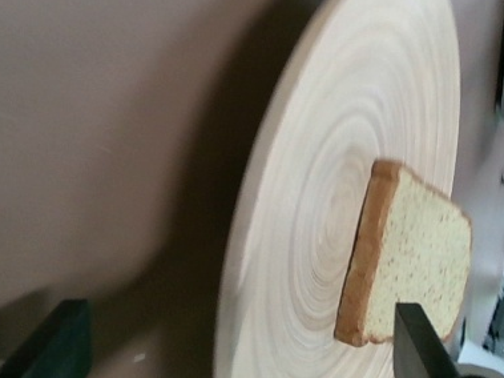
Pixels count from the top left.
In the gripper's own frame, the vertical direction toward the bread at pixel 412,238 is down.
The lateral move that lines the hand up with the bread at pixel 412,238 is 3.8 inches right.
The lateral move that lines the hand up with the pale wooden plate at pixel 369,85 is 2.4 inches right.
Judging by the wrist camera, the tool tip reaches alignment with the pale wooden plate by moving up.
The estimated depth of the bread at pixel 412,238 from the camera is 13.0 inches.
